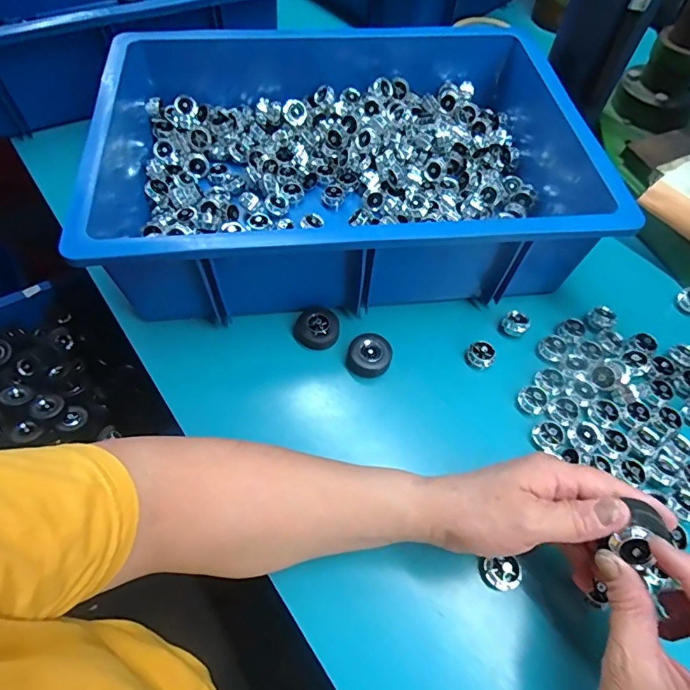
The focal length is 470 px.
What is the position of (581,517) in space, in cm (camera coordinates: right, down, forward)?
(13.6, 9.9, 26.7)

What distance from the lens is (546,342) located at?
433 millimetres

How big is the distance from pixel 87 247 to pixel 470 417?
33.3 cm

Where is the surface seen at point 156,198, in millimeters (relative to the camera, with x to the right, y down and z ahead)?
(-199, -155, 493)

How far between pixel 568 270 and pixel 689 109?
0.32m

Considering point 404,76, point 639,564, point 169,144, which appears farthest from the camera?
point 404,76

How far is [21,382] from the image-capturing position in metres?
0.60

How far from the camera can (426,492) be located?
29.1cm

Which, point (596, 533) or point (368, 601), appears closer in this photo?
point (596, 533)

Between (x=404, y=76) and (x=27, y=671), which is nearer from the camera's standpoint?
(x=27, y=671)

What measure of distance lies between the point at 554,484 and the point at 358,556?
141mm

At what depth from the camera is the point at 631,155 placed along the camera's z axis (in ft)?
1.77

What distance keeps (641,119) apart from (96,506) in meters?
0.70

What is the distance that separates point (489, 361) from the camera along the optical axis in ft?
1.37

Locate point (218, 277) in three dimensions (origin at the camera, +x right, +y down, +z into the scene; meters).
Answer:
(-0.103, -0.054, 0.376)

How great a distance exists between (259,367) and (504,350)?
0.23 m

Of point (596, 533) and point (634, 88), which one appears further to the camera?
point (634, 88)

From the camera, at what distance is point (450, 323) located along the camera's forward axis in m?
0.45

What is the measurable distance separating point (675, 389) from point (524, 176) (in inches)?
11.15

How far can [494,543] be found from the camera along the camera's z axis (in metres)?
0.27

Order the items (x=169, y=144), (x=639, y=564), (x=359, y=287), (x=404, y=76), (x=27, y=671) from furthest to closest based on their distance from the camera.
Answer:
(x=404, y=76)
(x=169, y=144)
(x=359, y=287)
(x=639, y=564)
(x=27, y=671)

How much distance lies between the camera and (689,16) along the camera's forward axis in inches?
20.01

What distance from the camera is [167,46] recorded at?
1.728 feet
